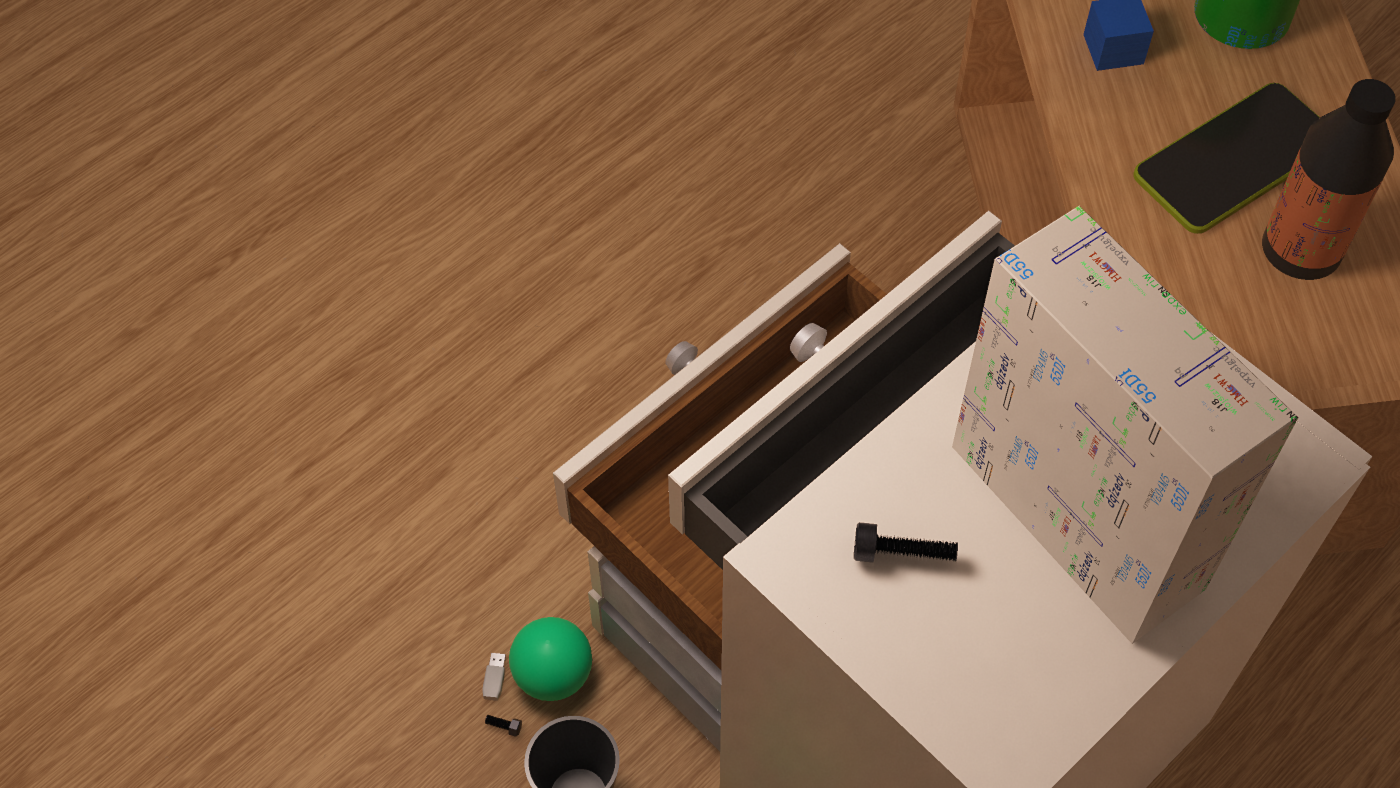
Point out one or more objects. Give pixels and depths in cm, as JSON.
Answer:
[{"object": "bottle", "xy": [1331, 184], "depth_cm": 131.0}, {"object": "ball", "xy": [550, 658], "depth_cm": 145.6}]

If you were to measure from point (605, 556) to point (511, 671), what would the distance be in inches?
6.52

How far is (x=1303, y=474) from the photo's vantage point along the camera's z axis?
1128mm

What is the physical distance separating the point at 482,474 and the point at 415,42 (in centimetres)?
50.6

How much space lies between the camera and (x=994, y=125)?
70.58 inches

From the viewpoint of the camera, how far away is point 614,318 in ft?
5.572

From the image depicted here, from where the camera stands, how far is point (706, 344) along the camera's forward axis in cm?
168.3

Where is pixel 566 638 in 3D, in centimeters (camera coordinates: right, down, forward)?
(-10.5, 19.3, 146.6)

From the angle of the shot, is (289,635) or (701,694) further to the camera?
(289,635)

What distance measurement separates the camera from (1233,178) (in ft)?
4.739

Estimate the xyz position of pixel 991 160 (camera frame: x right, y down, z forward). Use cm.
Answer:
(27.8, -22.3, 177.1)

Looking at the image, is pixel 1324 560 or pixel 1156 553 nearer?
pixel 1156 553

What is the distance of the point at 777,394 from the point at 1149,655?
0.280 meters

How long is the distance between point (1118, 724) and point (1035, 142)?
0.845m

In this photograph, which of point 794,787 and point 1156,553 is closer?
point 1156,553

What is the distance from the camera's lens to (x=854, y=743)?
1129 millimetres

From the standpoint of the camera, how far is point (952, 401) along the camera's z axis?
1.156 metres

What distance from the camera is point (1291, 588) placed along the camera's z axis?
1.267m
